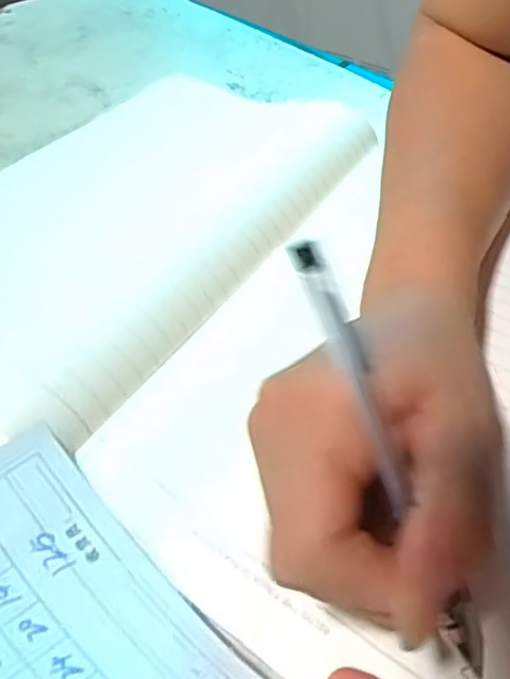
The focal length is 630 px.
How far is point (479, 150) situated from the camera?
0.286 meters

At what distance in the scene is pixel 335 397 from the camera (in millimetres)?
195

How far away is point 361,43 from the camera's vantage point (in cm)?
127.5

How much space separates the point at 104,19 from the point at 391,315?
1.535 ft

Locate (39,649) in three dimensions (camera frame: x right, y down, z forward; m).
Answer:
(-0.058, 0.082, 0.227)

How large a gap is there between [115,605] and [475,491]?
12.2 centimetres

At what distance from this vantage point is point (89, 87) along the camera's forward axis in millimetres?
478

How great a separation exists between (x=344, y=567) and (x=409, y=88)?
0.240 m

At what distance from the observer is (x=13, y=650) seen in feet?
0.741

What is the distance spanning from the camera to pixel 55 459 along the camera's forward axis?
26.8 cm

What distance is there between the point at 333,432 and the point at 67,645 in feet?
0.335

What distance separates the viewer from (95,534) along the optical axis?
0.836ft

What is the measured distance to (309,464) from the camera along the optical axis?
190 mm

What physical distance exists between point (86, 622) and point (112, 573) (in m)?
0.016

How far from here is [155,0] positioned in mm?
562

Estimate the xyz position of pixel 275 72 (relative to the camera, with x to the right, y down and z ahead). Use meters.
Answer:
(0.014, -0.208, 0.467)

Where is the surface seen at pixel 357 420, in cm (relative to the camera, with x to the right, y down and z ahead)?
(3.0, 2.1, 19.1)
